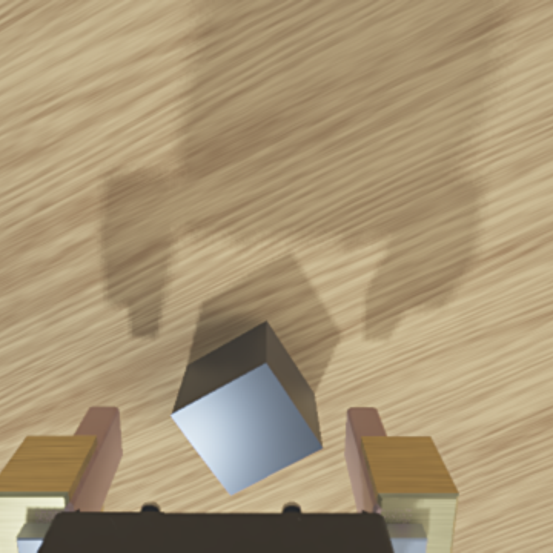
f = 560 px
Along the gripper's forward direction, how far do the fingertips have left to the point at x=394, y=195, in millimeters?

37 millimeters or so.

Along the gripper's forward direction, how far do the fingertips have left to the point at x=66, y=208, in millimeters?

39 millimeters or so.

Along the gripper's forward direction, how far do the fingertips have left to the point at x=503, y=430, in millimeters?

37 millimeters or so.

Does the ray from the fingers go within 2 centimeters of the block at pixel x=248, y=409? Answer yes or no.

yes

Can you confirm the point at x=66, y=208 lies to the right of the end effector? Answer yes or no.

no

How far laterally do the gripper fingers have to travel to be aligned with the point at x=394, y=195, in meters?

Just about 0.058 meters to the right.

